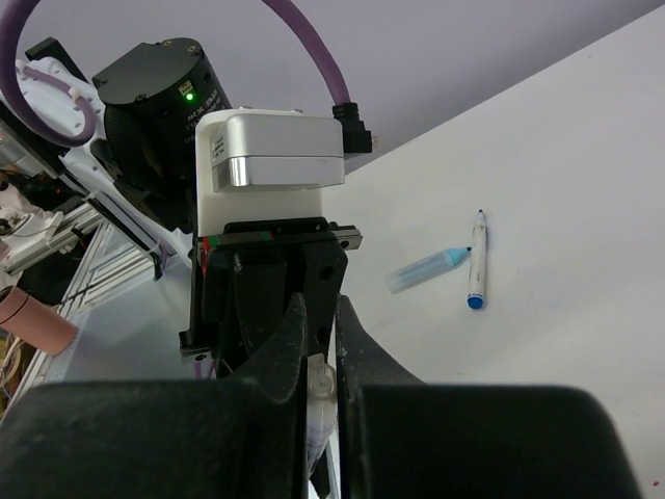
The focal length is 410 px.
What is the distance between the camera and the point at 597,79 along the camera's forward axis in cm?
56.2

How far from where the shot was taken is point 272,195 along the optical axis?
0.588ft

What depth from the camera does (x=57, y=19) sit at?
56.1 cm

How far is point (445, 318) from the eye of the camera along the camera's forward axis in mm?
415

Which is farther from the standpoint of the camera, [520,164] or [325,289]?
[520,164]

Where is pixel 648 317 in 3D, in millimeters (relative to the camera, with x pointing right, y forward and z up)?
(258, 326, -54)

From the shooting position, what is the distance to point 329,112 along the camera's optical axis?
2.272 ft

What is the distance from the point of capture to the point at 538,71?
0.704 meters

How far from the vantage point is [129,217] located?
0.713m

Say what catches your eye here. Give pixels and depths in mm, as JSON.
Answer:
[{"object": "white table", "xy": [582, 156], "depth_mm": 478}, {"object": "light blue translucent cap", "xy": [428, 268], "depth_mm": 460}]

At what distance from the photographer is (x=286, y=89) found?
659 mm

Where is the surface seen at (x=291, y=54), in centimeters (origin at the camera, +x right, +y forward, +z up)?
(-6.1, 62.7, 30.4)

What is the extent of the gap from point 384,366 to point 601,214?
1.398 ft

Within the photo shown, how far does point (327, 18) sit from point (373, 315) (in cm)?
44.8

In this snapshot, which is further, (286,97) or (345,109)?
(286,97)

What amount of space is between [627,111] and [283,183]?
54.5cm

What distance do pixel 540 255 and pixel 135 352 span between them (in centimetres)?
57.9

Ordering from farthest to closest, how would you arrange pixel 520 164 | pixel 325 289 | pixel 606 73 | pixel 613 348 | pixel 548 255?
pixel 606 73 > pixel 520 164 > pixel 548 255 > pixel 613 348 > pixel 325 289
